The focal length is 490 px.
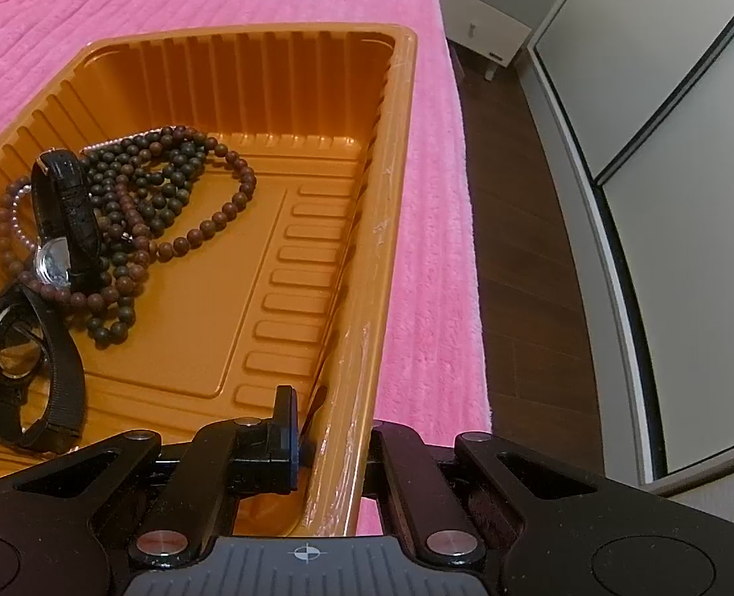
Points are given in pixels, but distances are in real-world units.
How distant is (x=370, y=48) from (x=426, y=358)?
171 millimetres

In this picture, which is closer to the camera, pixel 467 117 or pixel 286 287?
pixel 286 287

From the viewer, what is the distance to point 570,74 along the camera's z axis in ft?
4.893

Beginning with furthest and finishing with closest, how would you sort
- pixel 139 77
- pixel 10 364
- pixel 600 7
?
pixel 600 7, pixel 139 77, pixel 10 364

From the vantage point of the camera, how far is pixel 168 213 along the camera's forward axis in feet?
0.751

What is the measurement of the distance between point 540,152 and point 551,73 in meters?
0.372

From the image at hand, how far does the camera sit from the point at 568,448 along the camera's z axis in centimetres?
97.9

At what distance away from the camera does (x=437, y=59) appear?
490mm

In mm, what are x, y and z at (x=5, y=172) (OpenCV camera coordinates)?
(-174, -61, 188)

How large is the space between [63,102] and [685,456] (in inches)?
44.25

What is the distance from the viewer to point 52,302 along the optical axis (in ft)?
0.593

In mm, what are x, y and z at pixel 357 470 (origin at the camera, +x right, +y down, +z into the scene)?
(-1, 35, 96)

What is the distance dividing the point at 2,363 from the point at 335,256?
0.153 metres

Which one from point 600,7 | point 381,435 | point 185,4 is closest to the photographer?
point 381,435

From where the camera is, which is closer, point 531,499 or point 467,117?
point 531,499

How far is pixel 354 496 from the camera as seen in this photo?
93mm

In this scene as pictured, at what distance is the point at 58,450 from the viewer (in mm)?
155

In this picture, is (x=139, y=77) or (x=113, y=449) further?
(x=139, y=77)

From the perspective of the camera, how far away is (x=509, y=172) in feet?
4.556

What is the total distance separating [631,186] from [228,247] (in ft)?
4.130

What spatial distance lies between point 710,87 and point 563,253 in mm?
621

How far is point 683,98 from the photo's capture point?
100.3 centimetres

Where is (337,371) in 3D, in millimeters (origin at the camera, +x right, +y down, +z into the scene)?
(-6, 16, 110)
